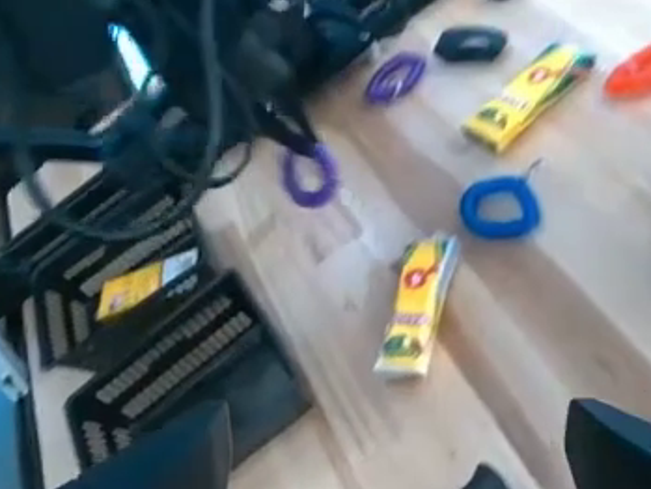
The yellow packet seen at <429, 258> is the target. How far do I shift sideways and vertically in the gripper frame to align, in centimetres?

Right: 3.8 cm; down: 4.6 cm.

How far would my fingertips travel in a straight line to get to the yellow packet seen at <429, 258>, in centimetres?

29.1 cm.

